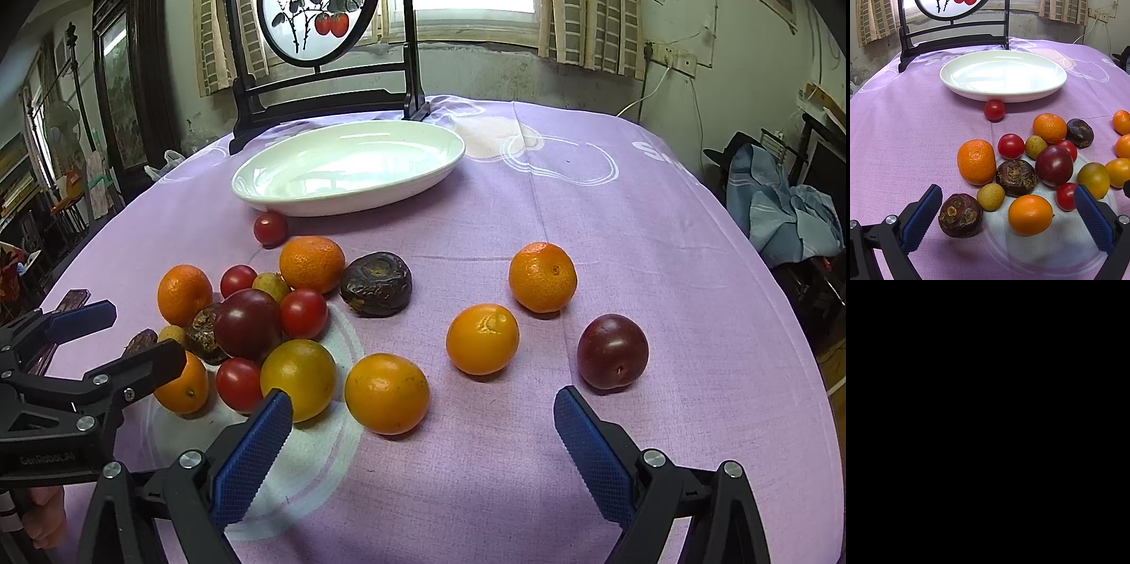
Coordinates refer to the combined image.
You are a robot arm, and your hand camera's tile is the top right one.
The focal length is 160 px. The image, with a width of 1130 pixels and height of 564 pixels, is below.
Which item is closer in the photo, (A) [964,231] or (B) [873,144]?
(A) [964,231]

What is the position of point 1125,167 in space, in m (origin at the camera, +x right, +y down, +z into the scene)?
(0.151, 0.032, 0.131)

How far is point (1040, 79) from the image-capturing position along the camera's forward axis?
0.317m

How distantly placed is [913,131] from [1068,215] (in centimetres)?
23.8

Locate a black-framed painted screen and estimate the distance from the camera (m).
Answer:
(955, 9), 0.360 m

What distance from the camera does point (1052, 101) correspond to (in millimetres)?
270

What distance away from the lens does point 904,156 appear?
7.79 inches

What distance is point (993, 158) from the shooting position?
0.156 m

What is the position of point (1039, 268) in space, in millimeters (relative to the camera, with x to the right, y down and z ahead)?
(40, 114, 104)

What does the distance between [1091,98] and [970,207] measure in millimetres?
309

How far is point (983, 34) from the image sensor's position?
43.7 centimetres

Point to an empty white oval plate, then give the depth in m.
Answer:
[1003, 75], 0.331 m

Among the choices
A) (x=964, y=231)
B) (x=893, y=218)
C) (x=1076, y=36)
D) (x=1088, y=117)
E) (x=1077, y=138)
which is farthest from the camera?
(x=1076, y=36)

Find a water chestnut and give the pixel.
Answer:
(961, 215)

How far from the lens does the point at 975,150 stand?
5.95 inches

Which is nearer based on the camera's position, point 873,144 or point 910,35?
point 873,144

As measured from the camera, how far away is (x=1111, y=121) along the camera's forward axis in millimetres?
229

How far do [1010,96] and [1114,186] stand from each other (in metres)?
0.185

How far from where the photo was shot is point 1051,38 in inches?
37.28

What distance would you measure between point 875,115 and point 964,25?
1.206 feet

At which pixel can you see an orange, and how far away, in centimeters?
[1030, 215], 11.3 centimeters
